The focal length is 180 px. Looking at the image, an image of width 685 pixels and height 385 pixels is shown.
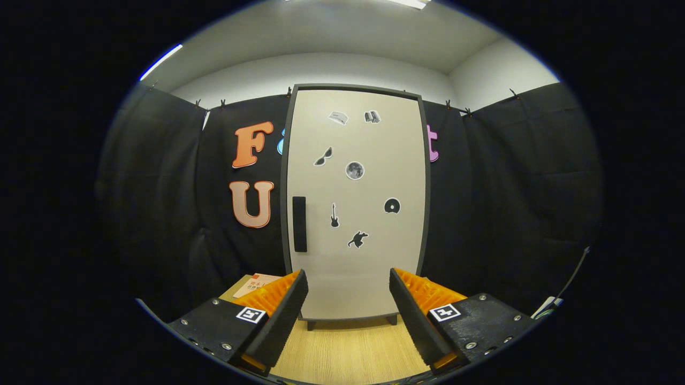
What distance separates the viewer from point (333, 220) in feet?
1.35

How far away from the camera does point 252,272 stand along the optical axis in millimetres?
881

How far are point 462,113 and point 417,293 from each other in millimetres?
1646

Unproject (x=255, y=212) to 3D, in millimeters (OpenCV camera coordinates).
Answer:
(-518, 84, 886)

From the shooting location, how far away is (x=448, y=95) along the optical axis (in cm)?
129.1

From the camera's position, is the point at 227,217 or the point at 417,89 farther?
the point at 417,89

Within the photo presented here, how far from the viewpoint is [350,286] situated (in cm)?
42.6

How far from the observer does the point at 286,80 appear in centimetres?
106.1

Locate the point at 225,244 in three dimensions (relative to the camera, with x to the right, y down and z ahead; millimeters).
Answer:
(-741, 311, 848)

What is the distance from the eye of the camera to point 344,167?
41.2 centimetres

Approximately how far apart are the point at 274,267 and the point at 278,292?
963 mm

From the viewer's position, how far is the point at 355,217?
1.379 feet

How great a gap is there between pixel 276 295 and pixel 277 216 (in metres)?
0.86

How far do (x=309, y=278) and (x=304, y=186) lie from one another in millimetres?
273

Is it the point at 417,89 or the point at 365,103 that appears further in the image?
the point at 417,89

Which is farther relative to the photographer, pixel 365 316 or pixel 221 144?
pixel 221 144

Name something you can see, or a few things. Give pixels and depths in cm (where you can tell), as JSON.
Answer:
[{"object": "black vertical handle", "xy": [299, 224], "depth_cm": 36.7}, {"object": "tall cream shoe cabinet", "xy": [369, 256], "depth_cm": 43.0}, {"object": "cardboard box", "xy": [251, 286]}]

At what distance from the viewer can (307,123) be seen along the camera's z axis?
15.59 inches
